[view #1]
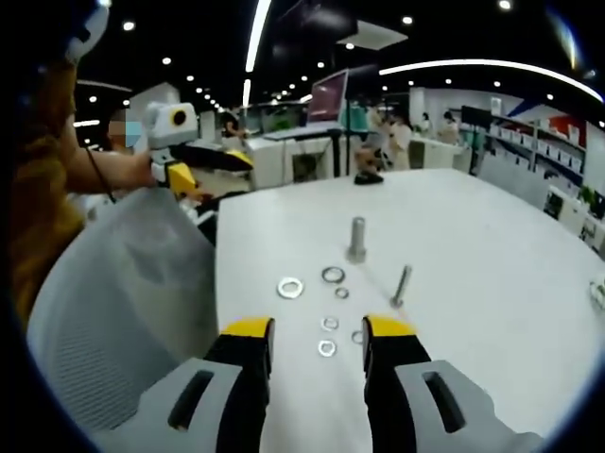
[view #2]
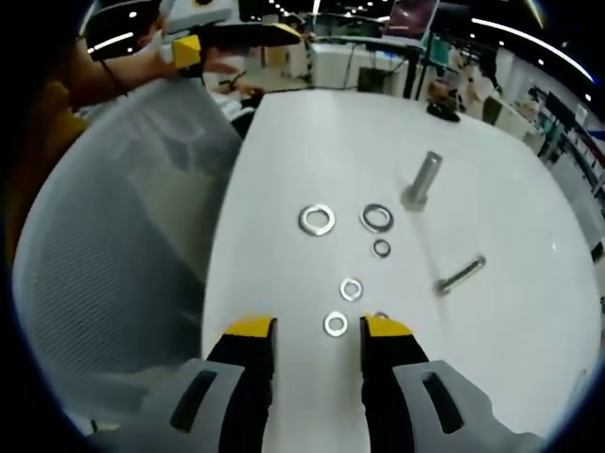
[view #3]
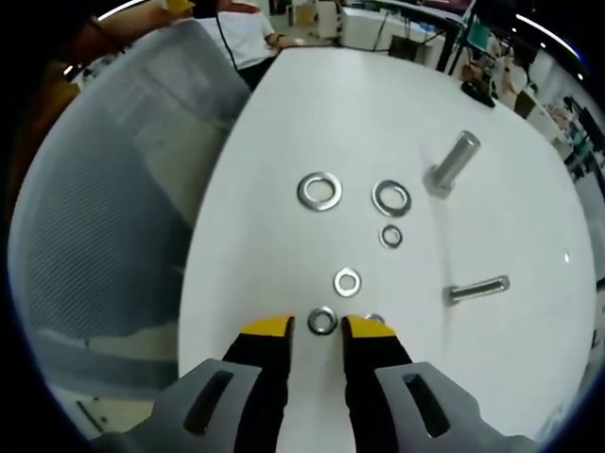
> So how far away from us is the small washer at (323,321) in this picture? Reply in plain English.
The small washer at (323,321) sits about 12.1 cm away.
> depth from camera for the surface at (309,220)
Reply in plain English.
Depth: 14.9 cm.
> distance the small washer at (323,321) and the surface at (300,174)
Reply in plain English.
I get 11.7 cm.
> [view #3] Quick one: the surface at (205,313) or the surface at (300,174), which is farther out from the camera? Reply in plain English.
The surface at (300,174), I'd say.
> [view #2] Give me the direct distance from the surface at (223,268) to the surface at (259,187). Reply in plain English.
Roughly 10.0 cm in a straight line.
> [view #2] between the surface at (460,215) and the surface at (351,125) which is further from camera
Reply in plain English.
The surface at (351,125), it's more distant.
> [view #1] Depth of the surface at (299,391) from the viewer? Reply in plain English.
Estimated at 13.7 cm.
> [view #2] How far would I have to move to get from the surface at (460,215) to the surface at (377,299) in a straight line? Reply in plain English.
About 15.8 cm apart.
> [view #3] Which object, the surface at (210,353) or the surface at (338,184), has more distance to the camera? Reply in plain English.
It's the surface at (338,184).
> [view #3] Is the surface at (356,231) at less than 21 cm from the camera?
Yes.
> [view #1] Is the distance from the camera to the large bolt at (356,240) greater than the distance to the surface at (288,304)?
Yes.
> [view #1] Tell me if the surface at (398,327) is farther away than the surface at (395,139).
No.
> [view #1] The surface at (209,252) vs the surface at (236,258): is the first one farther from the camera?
Yes.
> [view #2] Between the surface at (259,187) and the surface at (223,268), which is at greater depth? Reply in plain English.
The farther one is the surface at (259,187).
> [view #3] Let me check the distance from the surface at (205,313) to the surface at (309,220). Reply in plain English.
~10.5 cm
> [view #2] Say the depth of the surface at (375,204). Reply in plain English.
20.2 cm.
